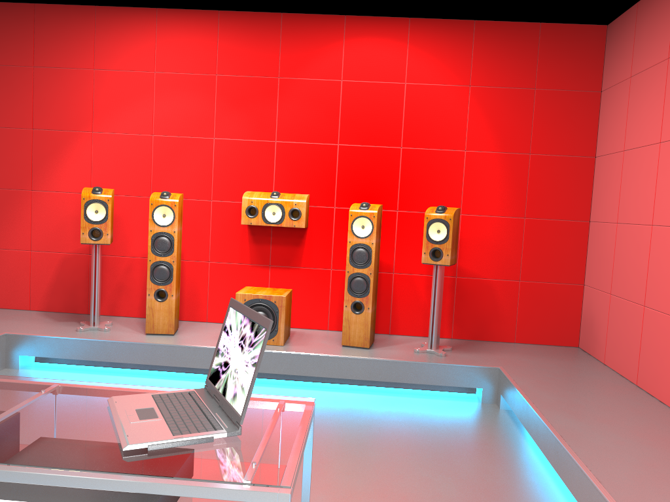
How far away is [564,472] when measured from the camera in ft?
8.41

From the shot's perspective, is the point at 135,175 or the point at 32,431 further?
the point at 135,175

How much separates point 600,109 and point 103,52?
3.93 m

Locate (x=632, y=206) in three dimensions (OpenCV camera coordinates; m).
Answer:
(1.96, -0.29, 3.82)

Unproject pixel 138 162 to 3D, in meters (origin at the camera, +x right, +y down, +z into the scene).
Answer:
(-1.59, -0.72, 4.70)

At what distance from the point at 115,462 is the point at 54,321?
12.1 feet

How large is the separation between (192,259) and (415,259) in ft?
5.96

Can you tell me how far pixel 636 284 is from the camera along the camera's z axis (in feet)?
12.1

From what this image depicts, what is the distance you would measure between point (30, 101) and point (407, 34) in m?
3.08

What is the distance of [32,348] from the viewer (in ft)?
13.3

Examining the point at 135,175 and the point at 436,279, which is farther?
the point at 135,175

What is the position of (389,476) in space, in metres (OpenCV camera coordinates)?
(0.26, 1.07, 2.75)

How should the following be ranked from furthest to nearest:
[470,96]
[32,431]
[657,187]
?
[470,96]
[657,187]
[32,431]

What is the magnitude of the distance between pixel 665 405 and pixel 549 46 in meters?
2.72

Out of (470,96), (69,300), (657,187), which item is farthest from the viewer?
(69,300)

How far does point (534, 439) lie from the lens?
3.02 m

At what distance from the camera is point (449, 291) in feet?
15.2

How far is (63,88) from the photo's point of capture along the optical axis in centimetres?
469

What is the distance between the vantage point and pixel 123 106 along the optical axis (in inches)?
184

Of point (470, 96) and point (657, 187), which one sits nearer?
point (657, 187)

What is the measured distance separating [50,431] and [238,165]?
3462mm

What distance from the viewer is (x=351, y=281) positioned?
416cm

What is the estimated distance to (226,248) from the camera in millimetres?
4711
